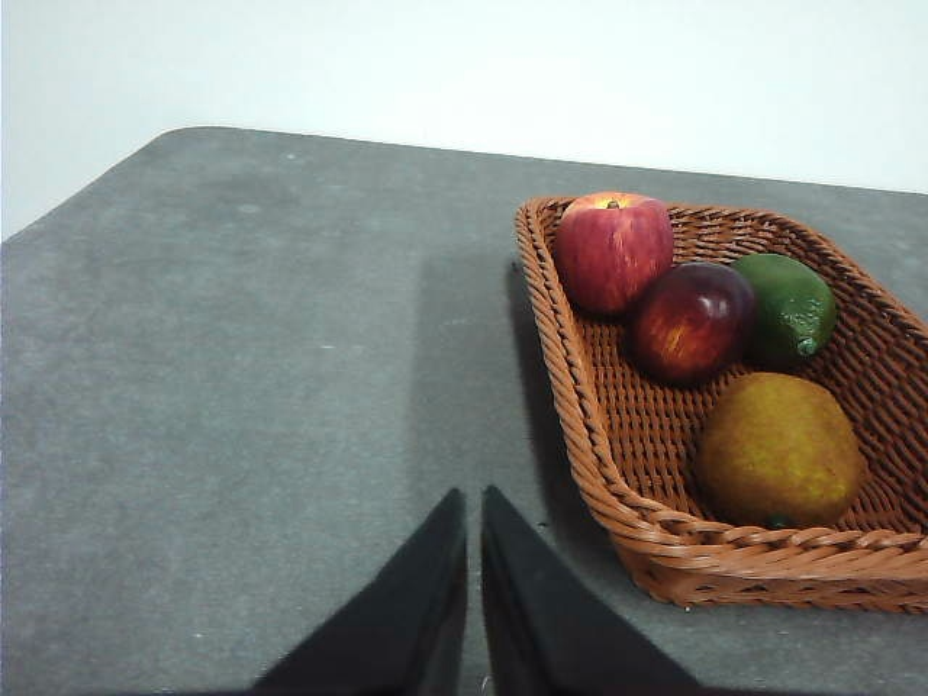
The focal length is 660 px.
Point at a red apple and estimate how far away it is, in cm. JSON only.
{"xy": [614, 239], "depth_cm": 36.6}
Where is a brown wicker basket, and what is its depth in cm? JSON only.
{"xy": [630, 427], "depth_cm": 32.3}
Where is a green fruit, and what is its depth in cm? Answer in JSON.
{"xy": [793, 322], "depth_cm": 34.3}
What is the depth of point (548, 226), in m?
0.416
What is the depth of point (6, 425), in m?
0.292
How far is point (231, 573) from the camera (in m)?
0.240
